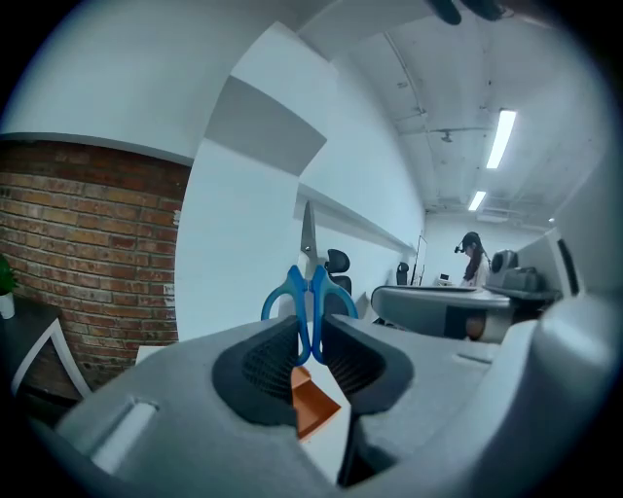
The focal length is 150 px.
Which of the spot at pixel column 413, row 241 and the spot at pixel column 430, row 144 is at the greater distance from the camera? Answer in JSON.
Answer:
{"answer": "spot at pixel column 413, row 241"}
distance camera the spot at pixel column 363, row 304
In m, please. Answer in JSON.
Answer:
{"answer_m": 1.77}
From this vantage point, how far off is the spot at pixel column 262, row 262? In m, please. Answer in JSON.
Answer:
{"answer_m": 0.56}
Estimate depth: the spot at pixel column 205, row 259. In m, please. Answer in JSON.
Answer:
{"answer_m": 0.42}
